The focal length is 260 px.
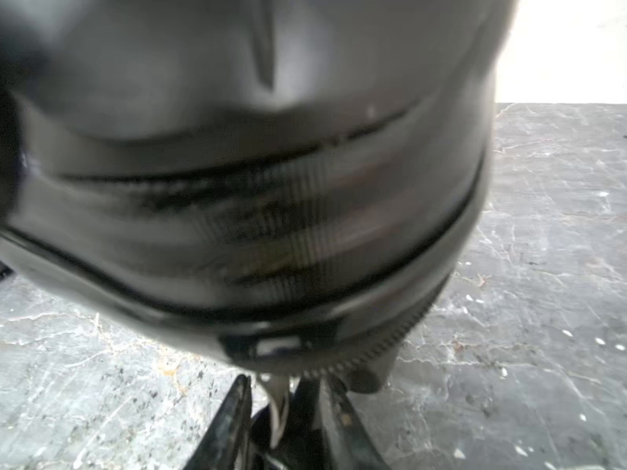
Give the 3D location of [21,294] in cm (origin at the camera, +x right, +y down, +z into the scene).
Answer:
(-26.8, 5.1, 21.7)

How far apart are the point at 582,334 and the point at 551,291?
2.6 cm

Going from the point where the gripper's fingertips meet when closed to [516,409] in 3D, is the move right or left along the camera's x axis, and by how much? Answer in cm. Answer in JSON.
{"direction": "right", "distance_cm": 10.7}

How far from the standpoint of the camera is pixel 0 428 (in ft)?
0.483

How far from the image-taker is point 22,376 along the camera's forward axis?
0.167 metres

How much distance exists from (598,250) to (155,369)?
303 millimetres

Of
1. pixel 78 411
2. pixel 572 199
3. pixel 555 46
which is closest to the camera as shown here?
pixel 78 411

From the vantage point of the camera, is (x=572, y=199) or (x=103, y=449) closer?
(x=103, y=449)

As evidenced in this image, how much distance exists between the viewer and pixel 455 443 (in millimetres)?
131

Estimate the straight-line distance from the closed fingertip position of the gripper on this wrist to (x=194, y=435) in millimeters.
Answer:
89

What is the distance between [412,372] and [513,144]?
0.253m

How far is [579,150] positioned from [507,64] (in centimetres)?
14.4

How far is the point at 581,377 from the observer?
146 millimetres

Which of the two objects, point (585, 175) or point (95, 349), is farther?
point (585, 175)

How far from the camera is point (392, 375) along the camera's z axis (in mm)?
152

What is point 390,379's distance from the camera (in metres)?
0.151

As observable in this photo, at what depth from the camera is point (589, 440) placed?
13.0 cm

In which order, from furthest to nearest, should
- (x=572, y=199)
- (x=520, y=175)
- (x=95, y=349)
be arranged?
1. (x=520, y=175)
2. (x=572, y=199)
3. (x=95, y=349)

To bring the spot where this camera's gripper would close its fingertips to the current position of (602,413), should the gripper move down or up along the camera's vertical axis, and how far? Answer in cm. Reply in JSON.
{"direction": "down", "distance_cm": 2.7}

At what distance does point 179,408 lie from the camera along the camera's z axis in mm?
148

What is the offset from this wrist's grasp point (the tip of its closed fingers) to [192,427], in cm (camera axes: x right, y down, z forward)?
(-5.9, 4.9, 4.6)

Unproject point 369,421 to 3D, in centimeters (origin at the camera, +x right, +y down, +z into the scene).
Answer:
(2.8, 9.0, 13.8)

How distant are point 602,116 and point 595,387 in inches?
11.47

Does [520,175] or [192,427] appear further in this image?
[520,175]

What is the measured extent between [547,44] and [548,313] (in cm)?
31.5

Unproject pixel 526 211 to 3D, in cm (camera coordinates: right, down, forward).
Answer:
(16.7, -1.7, 22.4)

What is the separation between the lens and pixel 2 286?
0.743 ft
